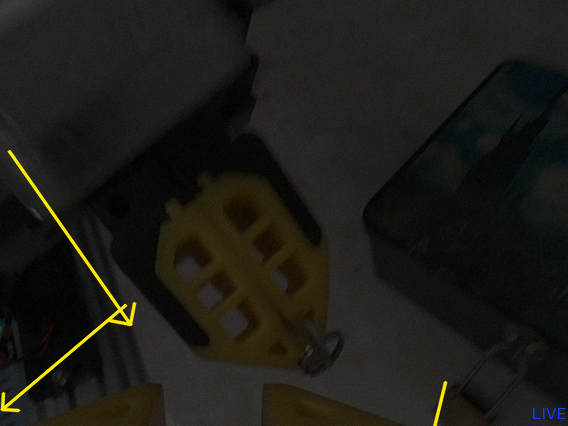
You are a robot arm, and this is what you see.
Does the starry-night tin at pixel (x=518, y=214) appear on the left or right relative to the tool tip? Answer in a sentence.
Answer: The starry-night tin at pixel (x=518, y=214) lies to the gripper's right.
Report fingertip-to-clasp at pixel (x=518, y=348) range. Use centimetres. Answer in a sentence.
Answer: The Euclidean distance from the gripper fingertips to the clasp at pixel (x=518, y=348) is 26.5 cm.
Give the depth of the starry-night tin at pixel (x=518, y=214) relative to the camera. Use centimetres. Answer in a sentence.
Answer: The depth at the starry-night tin at pixel (x=518, y=214) is 30.5 cm.
